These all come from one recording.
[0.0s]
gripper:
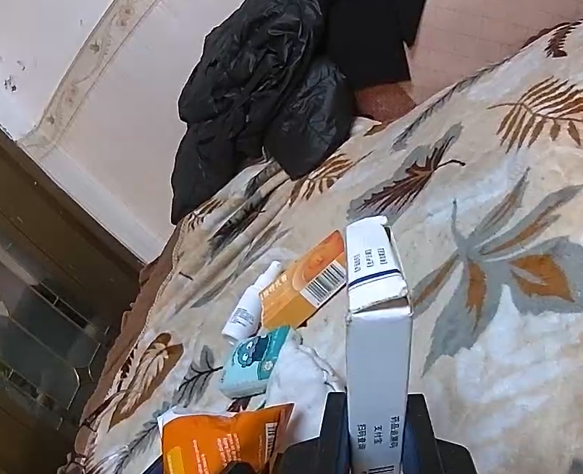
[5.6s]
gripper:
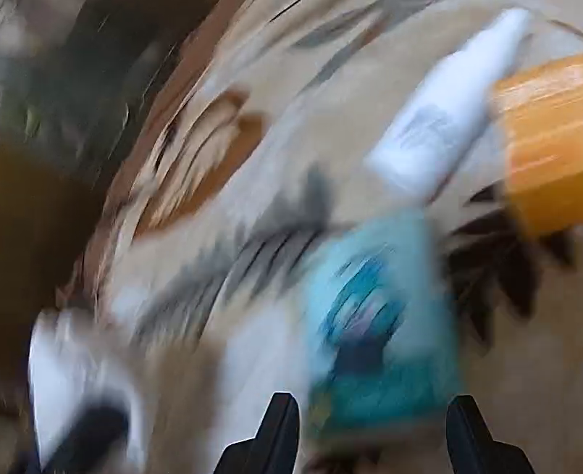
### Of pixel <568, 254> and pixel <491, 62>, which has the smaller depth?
Pixel <568, 254> is nearer.

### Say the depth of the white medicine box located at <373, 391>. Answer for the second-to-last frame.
Somewhere near 8.8cm.

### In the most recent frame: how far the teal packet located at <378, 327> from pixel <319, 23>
27.0cm

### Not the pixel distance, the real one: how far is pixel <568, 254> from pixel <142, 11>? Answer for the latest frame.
Just about 98.0cm.

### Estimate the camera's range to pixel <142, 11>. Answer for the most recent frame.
84.9cm or so.

